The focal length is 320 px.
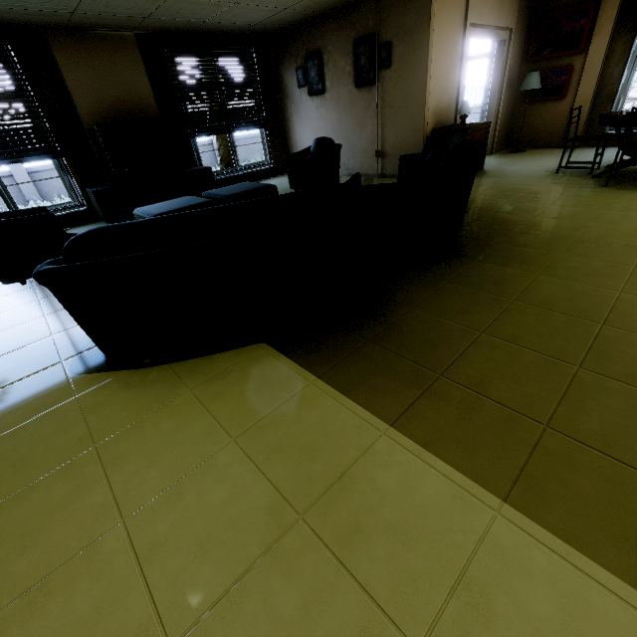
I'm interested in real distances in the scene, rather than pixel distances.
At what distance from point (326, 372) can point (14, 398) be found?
1.93m

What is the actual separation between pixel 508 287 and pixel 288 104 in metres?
7.48

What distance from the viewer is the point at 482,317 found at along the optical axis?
2.13 m

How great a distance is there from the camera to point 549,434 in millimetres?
1365

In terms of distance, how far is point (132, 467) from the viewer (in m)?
1.46

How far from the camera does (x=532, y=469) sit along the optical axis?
125 cm

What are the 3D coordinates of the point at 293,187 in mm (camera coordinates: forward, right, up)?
(6273, -500, 2578)

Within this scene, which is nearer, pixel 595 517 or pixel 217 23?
pixel 595 517

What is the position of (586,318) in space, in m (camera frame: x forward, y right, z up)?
(2.00, 1.68, 0.00)

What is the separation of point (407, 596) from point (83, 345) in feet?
8.38

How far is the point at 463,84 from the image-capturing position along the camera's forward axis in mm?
5941

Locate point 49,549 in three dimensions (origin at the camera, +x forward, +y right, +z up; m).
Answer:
(1.19, -1.01, -0.87)

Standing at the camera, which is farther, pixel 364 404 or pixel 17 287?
pixel 17 287

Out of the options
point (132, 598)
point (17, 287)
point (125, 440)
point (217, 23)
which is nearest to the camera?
point (132, 598)

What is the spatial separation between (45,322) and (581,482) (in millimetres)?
3749

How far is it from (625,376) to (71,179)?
7675mm

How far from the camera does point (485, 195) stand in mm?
4641

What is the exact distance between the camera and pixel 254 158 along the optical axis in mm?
14422

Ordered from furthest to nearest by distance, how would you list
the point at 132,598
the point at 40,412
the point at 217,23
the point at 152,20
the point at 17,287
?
1. the point at 217,23
2. the point at 152,20
3. the point at 17,287
4. the point at 40,412
5. the point at 132,598

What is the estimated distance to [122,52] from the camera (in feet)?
18.0

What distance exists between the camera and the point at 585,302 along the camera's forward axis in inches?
84.6

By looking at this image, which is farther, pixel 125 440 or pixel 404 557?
pixel 125 440

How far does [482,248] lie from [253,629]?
3.20 m
